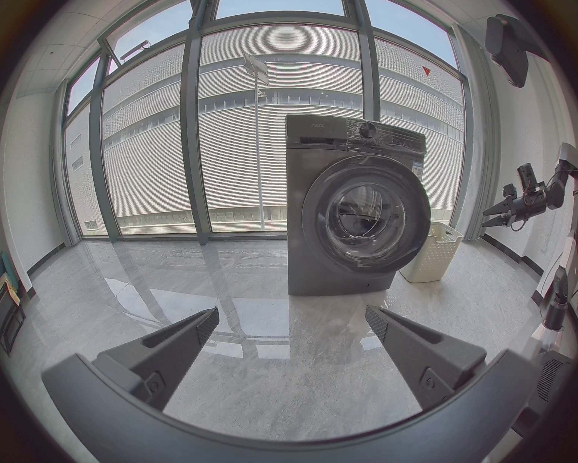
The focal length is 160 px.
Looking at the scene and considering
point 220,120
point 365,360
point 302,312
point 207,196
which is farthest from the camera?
point 207,196

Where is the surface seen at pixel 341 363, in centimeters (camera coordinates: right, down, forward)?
(20.5, 50.9, 46.8)

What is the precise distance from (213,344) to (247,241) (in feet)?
3.130

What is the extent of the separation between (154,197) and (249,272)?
1.320 metres

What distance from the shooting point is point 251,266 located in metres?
1.067

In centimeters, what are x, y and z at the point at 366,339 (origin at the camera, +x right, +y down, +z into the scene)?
(33.9, 47.1, 54.9)

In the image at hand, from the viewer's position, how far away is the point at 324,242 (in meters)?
0.660

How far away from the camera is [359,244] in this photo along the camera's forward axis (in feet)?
2.173

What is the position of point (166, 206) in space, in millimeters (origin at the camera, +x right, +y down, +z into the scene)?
(-1242, -256, 1336)

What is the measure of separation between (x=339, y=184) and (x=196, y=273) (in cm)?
104.0

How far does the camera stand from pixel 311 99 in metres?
0.999

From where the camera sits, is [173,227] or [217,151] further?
[173,227]

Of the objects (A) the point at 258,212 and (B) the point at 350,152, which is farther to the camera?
(A) the point at 258,212

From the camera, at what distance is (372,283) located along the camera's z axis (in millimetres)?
754

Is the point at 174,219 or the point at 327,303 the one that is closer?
the point at 327,303

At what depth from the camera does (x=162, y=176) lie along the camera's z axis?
47.55 inches

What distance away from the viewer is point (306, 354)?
1.698 feet

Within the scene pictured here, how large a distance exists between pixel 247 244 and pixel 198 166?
0.803m

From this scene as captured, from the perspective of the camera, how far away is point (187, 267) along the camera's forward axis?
1029 millimetres

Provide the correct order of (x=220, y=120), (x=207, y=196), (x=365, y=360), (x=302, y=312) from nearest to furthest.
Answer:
(x=365, y=360), (x=302, y=312), (x=220, y=120), (x=207, y=196)

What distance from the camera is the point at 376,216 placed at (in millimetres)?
612

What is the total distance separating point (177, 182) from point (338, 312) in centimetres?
163.7

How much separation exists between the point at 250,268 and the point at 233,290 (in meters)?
0.224
